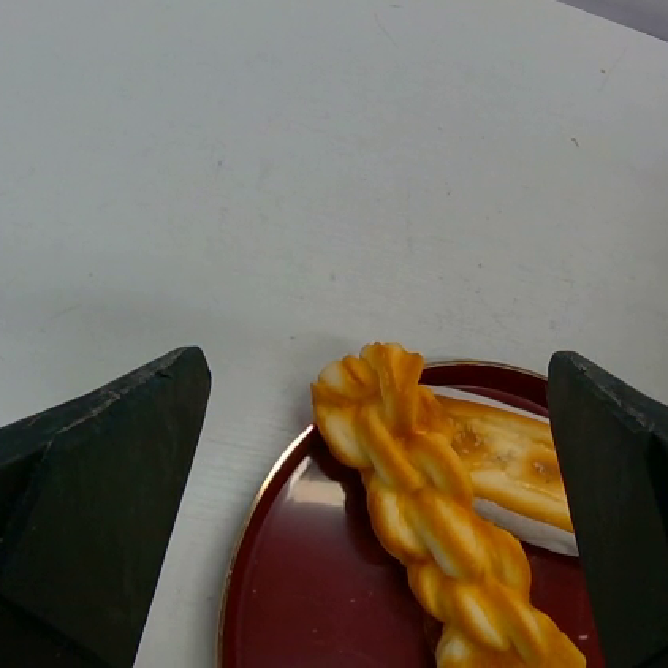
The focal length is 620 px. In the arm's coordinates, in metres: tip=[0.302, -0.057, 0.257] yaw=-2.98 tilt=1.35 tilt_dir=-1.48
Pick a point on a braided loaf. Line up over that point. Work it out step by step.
Braided loaf: pixel (382, 421)
Where the gripper would land: (263, 491)
Gap right in the image ≈ 0.055 m
Gap up in the image ≈ 0.034 m
Image right, in the arm's axes = (cos(yaw), sin(yaw)) = (cos(-2.98), sin(-2.98)) = (-0.987, -0.161)
Image up, in the arm's axes = (-sin(yaw), cos(yaw)) = (0.161, -0.987)
Move = gap right * image right + gap up * image up = 0.055 * (-0.987, -0.161) + 0.034 * (0.161, -0.987) = (-0.049, -0.042) m
Goal = tip + move = (0.302, -0.057) + (-0.049, -0.042) = (0.253, -0.099) m
Length of the move = sqrt((-0.049)^2 + (-0.042)^2) = 0.065 m
Lined up before the move (within 0.02 m)? 0.065 >= 0.02, so no
